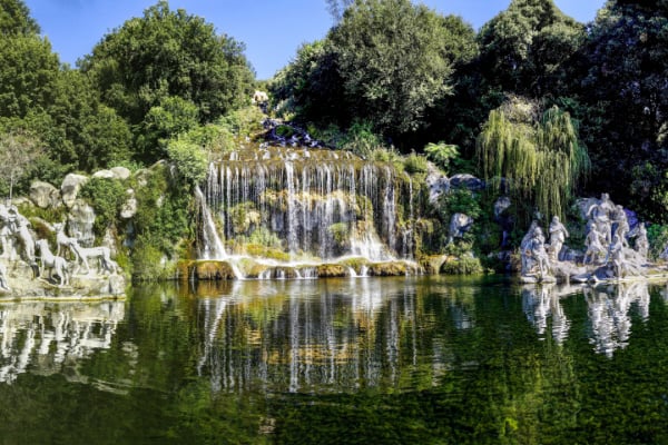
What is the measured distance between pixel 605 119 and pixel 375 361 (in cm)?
3051

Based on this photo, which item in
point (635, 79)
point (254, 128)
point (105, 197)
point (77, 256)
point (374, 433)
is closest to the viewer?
point (374, 433)

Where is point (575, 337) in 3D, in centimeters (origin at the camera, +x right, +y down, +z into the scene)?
(442, 211, 1138)

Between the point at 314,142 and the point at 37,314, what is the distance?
26.4 metres

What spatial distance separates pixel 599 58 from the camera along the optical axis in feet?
118

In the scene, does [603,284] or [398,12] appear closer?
[603,284]

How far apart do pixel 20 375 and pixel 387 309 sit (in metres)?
9.15

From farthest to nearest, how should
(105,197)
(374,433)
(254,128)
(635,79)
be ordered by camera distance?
(254,128)
(635,79)
(105,197)
(374,433)

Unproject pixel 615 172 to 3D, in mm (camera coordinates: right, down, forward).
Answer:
(15350, -2705, 33906)

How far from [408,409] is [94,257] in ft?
51.0

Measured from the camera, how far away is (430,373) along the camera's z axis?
9039 millimetres

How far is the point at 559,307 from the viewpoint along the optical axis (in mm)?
15750

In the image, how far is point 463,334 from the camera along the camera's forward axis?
12125 mm

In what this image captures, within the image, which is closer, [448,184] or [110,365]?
[110,365]

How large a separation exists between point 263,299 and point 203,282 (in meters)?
8.31

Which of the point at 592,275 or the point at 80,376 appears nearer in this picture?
the point at 80,376

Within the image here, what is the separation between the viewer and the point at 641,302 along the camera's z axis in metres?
16.3

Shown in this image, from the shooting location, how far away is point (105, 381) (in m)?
8.75

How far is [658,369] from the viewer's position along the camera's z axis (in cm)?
882

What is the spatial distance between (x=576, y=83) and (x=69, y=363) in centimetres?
3493

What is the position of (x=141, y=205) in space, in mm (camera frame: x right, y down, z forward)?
(-8829, -793, 28547)

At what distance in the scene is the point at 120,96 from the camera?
3881cm

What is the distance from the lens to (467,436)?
255 inches
